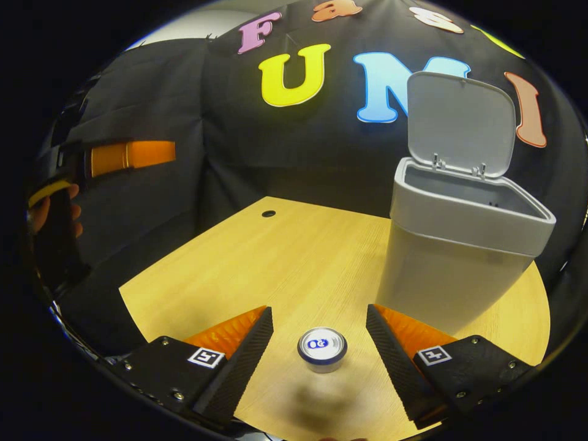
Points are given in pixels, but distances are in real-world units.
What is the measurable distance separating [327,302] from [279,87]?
0.757 meters

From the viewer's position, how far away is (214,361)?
0.061m

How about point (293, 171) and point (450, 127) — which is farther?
point (293, 171)

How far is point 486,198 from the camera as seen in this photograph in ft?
0.719

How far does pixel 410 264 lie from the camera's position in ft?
0.610

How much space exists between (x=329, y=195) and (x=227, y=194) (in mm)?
594

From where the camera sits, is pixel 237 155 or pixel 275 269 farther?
pixel 237 155

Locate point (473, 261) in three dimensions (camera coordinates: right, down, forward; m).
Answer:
(0.186, 0.048, 0.137)

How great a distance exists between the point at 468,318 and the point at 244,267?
50.3cm

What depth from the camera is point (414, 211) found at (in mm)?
155

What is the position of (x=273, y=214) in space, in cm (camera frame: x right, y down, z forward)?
(-7.8, -2.8, 74.1)

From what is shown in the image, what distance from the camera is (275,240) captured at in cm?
57.9

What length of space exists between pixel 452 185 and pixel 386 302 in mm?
255

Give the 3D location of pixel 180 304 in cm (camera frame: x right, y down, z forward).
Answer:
(-27.3, 21.7, 36.4)

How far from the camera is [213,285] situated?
0.423 m

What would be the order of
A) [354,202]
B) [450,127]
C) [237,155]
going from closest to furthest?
[450,127]
[354,202]
[237,155]

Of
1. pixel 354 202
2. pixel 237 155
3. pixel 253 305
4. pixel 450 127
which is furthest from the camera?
pixel 237 155

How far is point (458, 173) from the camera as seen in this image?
239mm

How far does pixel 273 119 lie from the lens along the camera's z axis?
2.087ft

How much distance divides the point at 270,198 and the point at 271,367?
0.774 metres

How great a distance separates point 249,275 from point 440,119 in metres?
0.536

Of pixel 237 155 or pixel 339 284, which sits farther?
pixel 237 155

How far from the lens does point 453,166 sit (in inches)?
9.61
